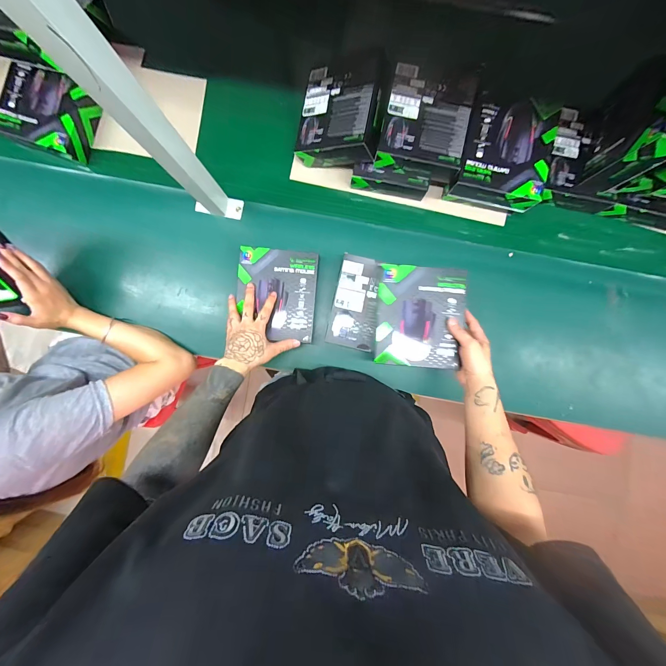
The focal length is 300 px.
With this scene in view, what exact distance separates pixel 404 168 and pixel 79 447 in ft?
2.568

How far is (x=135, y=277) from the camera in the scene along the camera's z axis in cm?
65.8

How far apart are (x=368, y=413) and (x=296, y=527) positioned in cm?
20.4

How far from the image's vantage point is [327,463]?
0.966 feet

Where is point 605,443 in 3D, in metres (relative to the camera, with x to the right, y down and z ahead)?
(0.984, 0.401, 1.092)

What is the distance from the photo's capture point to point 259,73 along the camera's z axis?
0.886m

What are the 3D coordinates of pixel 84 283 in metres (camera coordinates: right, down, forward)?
(-0.534, -0.106, 0.649)

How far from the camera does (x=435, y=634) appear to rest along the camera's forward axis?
0.174 metres

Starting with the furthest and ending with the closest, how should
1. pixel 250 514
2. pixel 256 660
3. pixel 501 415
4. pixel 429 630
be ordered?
pixel 501 415, pixel 250 514, pixel 429 630, pixel 256 660

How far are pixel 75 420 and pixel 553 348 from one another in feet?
2.991

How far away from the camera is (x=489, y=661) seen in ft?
0.546

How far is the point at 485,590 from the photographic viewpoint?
7.76 inches

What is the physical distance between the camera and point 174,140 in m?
0.433

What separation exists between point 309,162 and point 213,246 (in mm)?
289

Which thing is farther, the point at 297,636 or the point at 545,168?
the point at 545,168

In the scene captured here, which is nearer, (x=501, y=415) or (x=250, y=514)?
(x=250, y=514)

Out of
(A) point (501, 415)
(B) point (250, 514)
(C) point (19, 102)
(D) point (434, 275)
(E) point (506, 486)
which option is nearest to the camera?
(B) point (250, 514)

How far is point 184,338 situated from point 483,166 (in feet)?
2.226

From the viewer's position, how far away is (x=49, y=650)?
149mm

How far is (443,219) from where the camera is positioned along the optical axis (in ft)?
2.410

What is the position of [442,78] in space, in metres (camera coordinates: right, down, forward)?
(0.196, -0.456, 0.543)

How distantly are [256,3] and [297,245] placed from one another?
0.640 meters
